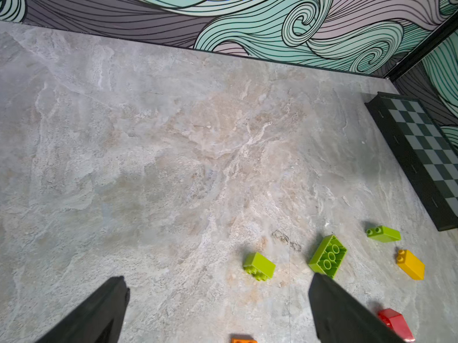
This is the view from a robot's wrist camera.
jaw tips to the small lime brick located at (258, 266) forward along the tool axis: 12 centimeters
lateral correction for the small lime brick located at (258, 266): right
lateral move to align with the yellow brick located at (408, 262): right by 35 centimeters
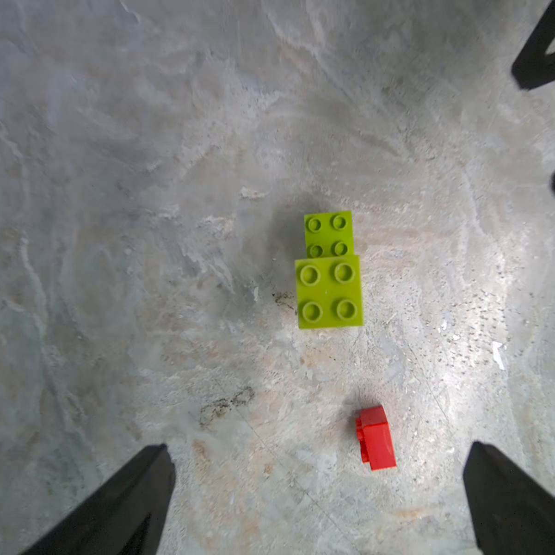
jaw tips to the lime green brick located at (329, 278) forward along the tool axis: 8 centimeters
